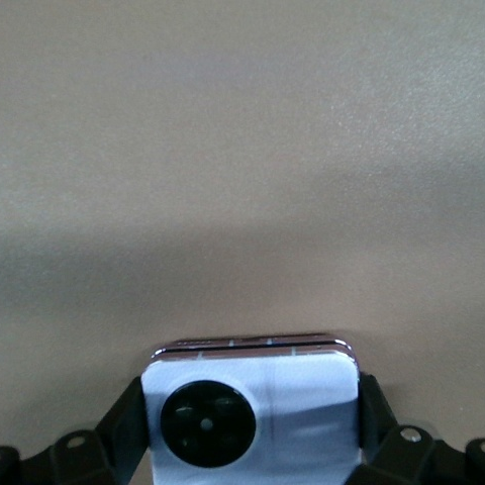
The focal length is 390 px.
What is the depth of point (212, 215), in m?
0.138
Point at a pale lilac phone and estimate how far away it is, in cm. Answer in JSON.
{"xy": [254, 414], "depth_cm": 13.2}
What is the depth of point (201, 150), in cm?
13.5
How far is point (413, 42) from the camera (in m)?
0.130
